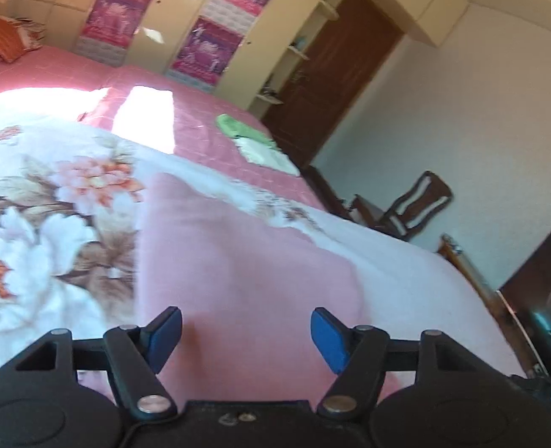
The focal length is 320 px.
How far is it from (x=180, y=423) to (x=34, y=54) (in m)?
1.795

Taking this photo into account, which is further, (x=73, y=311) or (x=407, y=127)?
(x=407, y=127)

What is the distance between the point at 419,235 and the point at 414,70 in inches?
66.63

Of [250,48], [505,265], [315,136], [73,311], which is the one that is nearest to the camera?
[73,311]

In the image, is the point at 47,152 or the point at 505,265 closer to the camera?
the point at 47,152

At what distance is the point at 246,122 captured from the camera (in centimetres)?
171.1

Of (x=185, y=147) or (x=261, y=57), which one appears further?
(x=261, y=57)

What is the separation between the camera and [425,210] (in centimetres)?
237.5

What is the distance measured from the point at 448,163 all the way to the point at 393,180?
569 millimetres

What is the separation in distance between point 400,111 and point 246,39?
160.5 centimetres

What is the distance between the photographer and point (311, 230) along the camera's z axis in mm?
398

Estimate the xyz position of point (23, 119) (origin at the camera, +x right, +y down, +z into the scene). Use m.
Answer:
(-0.251, -0.112, 0.231)

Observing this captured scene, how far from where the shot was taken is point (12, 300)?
0.116 metres

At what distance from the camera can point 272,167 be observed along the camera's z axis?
1.291 metres

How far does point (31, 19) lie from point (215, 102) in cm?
155.8

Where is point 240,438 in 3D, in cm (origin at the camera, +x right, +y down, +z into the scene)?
(-0.6, 4.1, 5.0)

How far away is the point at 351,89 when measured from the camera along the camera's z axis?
10.186 ft

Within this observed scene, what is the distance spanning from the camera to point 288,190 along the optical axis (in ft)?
3.979

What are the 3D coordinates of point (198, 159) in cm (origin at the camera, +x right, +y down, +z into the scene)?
(-24.5, -21.0, 98.1)

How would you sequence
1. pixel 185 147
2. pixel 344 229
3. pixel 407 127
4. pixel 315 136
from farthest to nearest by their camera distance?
pixel 315 136, pixel 407 127, pixel 185 147, pixel 344 229

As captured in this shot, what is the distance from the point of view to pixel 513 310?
141.5 centimetres

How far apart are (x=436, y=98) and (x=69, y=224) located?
3012 millimetres

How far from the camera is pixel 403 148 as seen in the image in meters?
2.680
